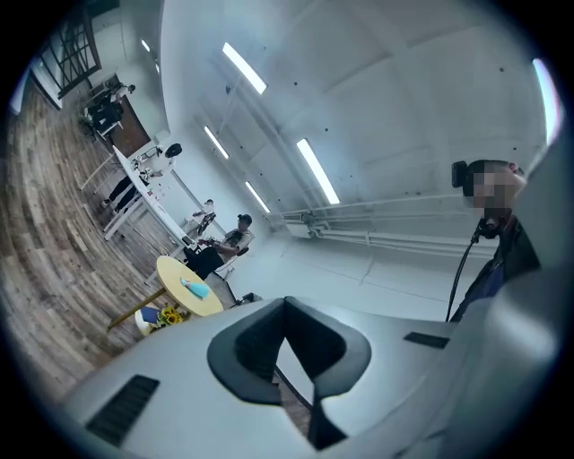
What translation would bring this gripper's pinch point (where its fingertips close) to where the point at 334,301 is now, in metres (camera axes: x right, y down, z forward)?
(1.134, 1.784, 2.940)

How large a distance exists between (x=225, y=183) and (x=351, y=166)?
6030mm

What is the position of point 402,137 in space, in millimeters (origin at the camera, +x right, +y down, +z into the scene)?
(2422, -1958, 2060)

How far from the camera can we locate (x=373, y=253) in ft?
11.265

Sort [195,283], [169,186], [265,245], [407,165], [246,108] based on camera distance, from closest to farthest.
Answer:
[195,283] < [407,165] < [246,108] < [169,186] < [265,245]

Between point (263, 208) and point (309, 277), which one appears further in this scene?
point (263, 208)

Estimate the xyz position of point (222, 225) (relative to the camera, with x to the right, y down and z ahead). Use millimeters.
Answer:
(-3441, -160, 6576)

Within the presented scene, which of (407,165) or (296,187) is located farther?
(296,187)

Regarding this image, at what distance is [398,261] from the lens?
9.133 feet

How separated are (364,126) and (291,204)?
4130mm

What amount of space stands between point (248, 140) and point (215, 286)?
6.112 meters

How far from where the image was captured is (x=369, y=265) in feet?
10.614

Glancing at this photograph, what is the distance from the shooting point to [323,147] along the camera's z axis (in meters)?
3.405

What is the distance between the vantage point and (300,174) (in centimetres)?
438.1

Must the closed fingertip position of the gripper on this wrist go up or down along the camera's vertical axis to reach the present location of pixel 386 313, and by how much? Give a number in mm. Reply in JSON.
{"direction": "down", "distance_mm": 1693}

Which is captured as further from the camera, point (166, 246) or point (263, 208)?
point (263, 208)

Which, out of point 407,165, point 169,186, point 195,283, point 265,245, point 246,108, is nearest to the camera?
point 195,283

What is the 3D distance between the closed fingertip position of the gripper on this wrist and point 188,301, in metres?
1.171

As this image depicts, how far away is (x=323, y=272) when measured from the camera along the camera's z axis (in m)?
3.997

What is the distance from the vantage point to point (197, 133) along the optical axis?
17.677ft

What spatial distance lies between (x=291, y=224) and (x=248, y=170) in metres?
3.063

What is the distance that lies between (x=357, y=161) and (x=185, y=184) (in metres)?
7.118

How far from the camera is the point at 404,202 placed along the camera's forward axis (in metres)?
2.893

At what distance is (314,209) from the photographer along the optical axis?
4.083 metres

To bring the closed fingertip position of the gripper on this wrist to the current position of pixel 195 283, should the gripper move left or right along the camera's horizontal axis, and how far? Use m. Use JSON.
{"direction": "left", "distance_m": 0.883}

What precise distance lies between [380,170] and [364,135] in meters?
0.958

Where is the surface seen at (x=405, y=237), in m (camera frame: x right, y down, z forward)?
(2.452, 0.181, 2.328)
